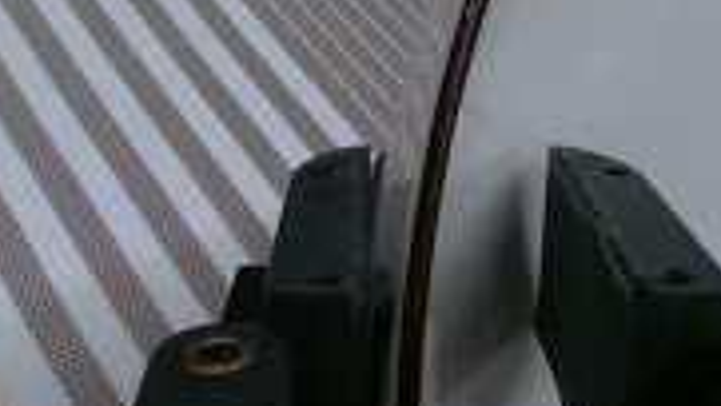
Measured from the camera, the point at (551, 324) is 97mm away.
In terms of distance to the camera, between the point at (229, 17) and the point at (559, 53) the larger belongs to the point at (229, 17).
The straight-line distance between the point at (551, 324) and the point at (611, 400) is 21mm.
